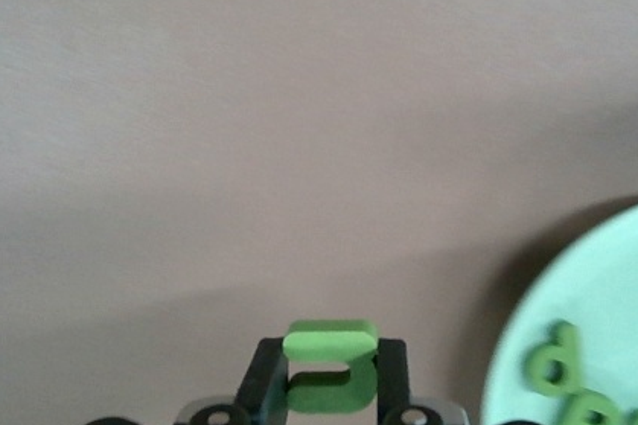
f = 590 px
### The small green letter located at (553,370) is how far from the camera? Answer in a sentence.
The distance between the lens and the small green letter located at (553,370) is 10.5 inches.

### How broad is the small green letter located at (553,370)? Answer in a sentence.
The breadth of the small green letter located at (553,370) is about 0.9 inches.

